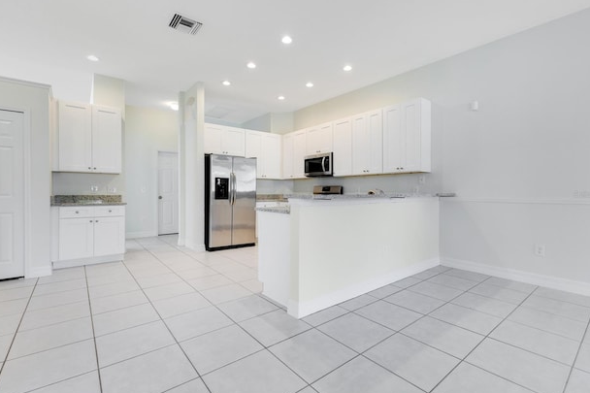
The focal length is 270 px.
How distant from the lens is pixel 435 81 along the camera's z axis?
4.07 meters

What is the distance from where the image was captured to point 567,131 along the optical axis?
2.98m

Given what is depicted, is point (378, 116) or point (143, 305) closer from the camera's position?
point (143, 305)

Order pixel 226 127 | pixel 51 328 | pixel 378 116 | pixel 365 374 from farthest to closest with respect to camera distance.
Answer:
pixel 226 127 > pixel 378 116 > pixel 51 328 > pixel 365 374

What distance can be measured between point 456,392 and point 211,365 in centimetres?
141

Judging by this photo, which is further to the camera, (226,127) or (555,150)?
(226,127)

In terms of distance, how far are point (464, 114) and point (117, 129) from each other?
5345 mm

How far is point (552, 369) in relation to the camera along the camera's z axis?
5.50 ft

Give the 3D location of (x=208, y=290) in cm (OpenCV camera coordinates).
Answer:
(-95, 103, 301)

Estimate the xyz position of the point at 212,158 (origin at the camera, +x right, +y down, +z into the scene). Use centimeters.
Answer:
(-151, -69, 500)

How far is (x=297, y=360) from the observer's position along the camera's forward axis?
69.6 inches

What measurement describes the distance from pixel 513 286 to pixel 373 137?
2.78 meters

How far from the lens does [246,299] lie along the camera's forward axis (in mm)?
2771

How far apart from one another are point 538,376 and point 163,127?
295 inches

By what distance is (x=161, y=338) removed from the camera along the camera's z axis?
6.70 ft

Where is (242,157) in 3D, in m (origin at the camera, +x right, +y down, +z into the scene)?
(-1.04, -0.77, 5.39)

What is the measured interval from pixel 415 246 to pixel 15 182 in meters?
5.12

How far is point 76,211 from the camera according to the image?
3.92 meters

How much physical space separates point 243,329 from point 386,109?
3.78 m

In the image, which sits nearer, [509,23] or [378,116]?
[509,23]

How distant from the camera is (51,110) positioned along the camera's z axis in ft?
13.0

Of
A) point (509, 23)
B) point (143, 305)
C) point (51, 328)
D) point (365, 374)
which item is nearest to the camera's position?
point (365, 374)

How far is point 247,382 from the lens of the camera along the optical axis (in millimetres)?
1559
